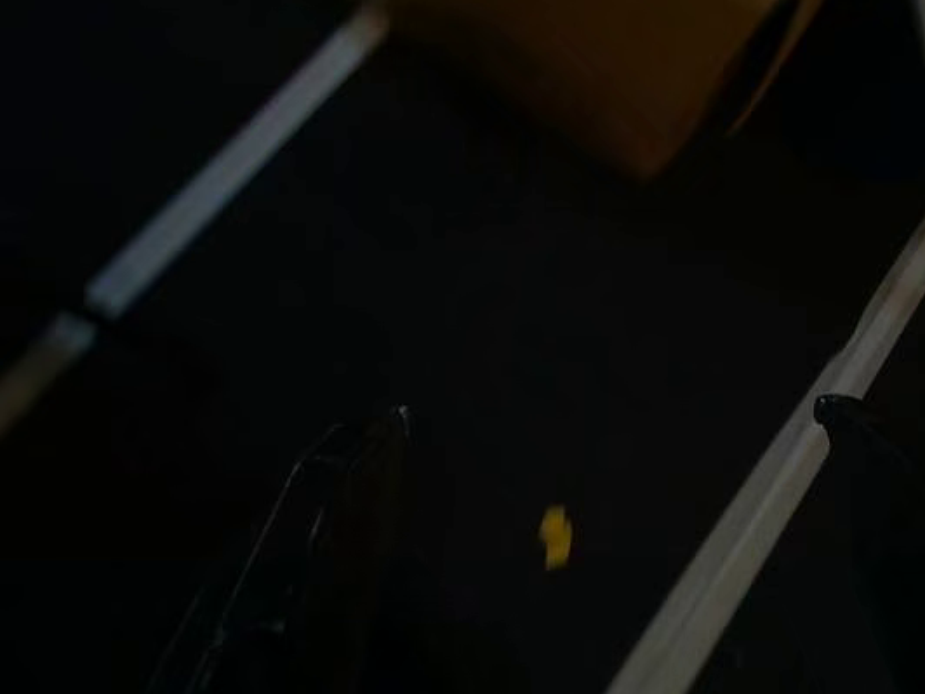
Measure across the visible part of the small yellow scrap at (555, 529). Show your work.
Actual size ≈ 4.8 cm
Edges: (555, 505), (555, 569)
Size in the image = 569 - 505 = 64 px
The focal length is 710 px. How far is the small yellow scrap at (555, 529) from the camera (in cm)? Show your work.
Distance from the camera = focal length * actual size / size in the image = 710 * 4.8 / 64 = 53.2 cm
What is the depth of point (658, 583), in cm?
54.6
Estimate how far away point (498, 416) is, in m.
0.559
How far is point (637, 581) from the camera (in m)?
0.544
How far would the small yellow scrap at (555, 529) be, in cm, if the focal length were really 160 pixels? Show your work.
Distance from the camera = focal length * actual size / size in the image = 160 * 4.8 / 64 = 12.0 cm
